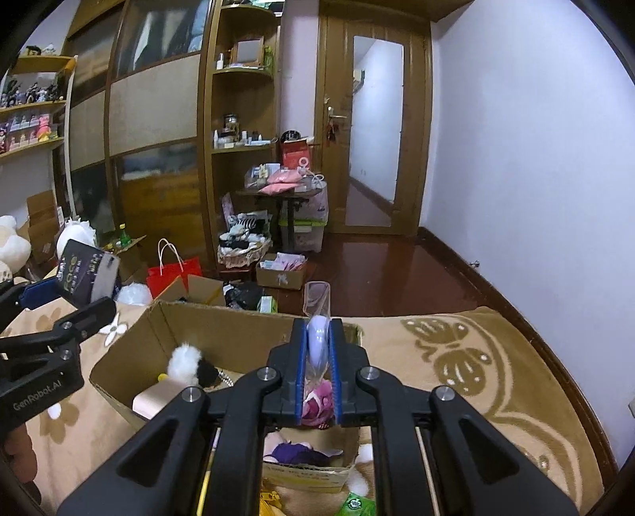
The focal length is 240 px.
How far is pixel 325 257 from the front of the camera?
164.4 cm

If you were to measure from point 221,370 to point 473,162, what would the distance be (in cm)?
166.7

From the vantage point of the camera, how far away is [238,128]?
1201 mm

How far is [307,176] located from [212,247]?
64.4cm

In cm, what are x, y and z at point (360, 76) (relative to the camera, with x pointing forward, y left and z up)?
(143.0, -33.3, 140.6)

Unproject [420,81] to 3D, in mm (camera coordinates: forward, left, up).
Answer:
(1401, -811, 1428)

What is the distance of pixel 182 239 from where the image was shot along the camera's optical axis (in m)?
1.307

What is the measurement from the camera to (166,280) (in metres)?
0.775

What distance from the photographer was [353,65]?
4.457 feet

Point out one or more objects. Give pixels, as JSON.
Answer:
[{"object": "clear plastic bag", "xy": [316, 341]}]

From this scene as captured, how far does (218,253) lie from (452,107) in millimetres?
1860

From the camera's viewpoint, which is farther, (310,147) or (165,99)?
(310,147)

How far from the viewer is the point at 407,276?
58.12 inches

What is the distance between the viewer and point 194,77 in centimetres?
84.9

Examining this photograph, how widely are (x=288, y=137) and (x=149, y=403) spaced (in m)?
1.618

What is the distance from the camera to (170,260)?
1321mm

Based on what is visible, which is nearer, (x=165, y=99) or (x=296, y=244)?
(x=165, y=99)
